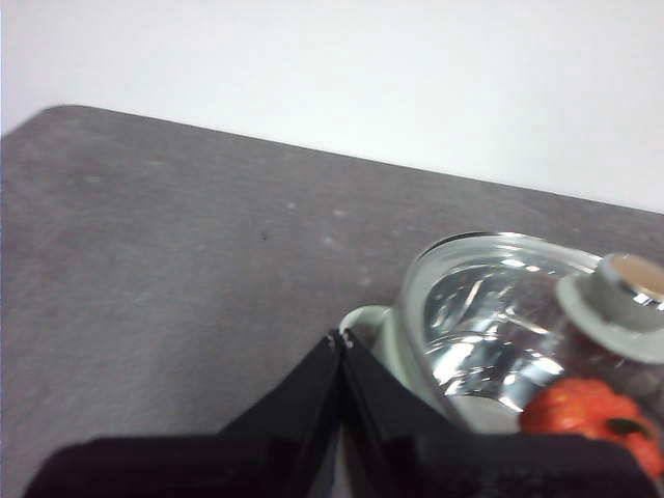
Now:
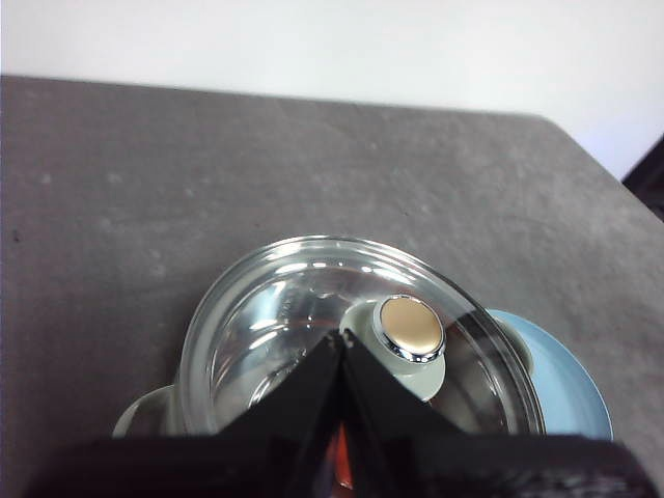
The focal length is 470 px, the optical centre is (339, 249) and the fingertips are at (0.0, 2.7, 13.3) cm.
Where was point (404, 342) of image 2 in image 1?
[646, 288]
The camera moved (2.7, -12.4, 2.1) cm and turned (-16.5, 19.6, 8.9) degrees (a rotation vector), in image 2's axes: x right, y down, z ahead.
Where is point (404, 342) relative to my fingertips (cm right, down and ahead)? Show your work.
In image 1: (646, 288)
Lens distortion: small
Corrected for the turn = (646, 288) rotated by (16.5, -19.6, -8.9) degrees = (449, 123)
Disparity in y = 123 - 342 = -219 px
Pixels from centre = 123 - 249 = -126 px
Depth = (focal length * move down - pixels from centre * move ahead) / disparity = (470 * (-12.4) - (-126) * 2.1) / (-219) = (-5828 - (-264.6)) / (-219) = -5563.4 / (-219) = 25.4 cm
Right of the camera = (x - centre x) * depth / focal length = (404 - 339) * 25.4 / 470 = 3.5 cm
Down from the camera = (y - centre y) * depth / focal length = (342 - 249) * 25.4 / 470 = 5.0 cm
Offset = (right, down, depth) - fingertips = (3.5, 5.0, 25.4) - (0.0, 2.7, 13.3) = (3.5, 2.3, 12.1) cm
Is that point where the fingertips would close? no
